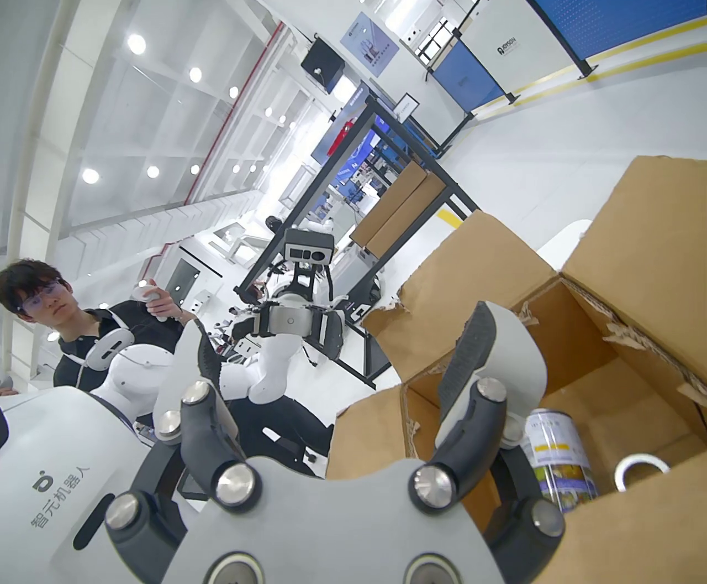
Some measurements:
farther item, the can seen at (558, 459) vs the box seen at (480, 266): box
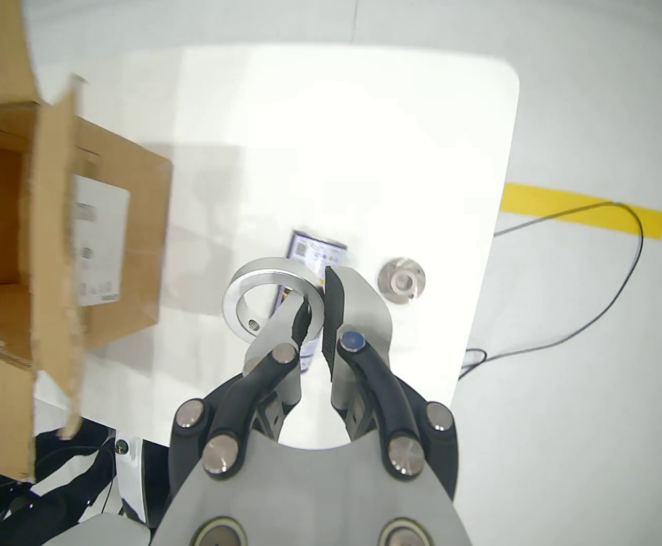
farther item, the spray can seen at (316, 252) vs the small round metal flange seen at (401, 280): small round metal flange
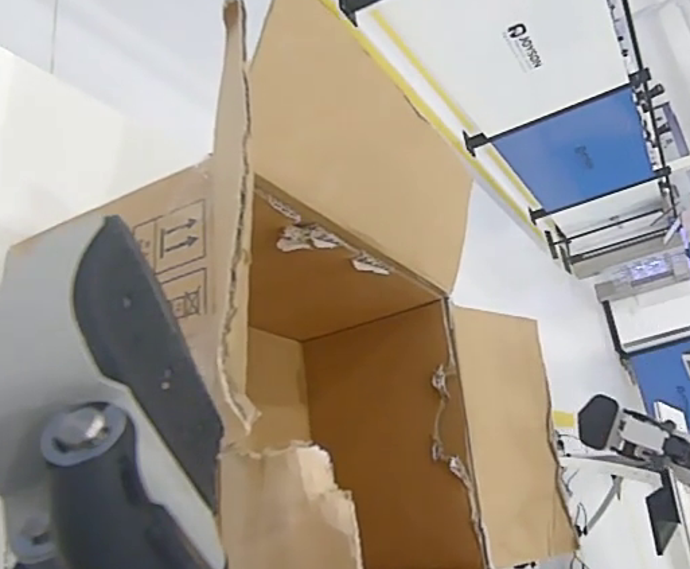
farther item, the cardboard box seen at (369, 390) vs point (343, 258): cardboard box seen at (369, 390)
